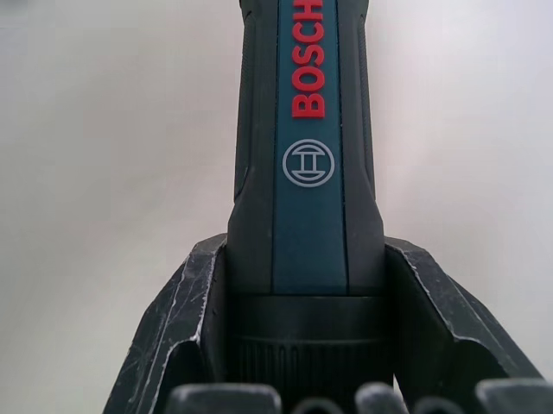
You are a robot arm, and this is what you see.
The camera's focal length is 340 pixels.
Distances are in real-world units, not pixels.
- The point at 308,29 and the point at 262,93: distance?
- It comes to 2.1 centimeters.
- Based on this photo, what's the distance between the point at 359,347 and the point at 333,24?
- Looks like 7.8 centimeters.
- If I'm looking through this camera, how far away is the point at 262,93?
- 8.1 centimeters or so.
